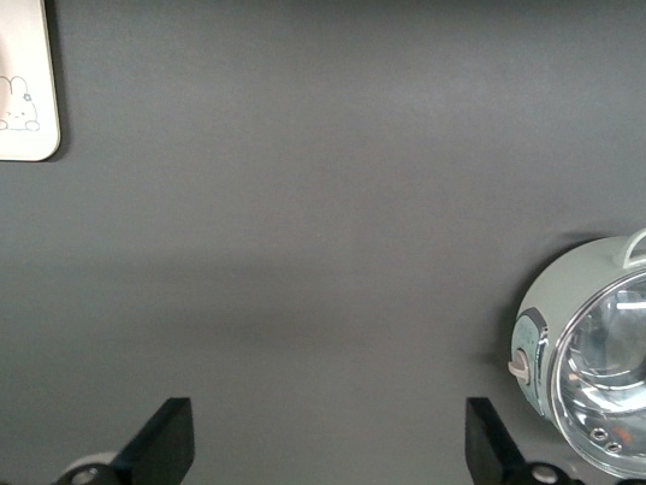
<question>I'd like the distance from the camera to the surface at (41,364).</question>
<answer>About 0.66 m.</answer>
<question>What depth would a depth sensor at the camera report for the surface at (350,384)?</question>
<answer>About 0.62 m.</answer>
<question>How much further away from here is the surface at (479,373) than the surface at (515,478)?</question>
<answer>About 0.50 m.</answer>
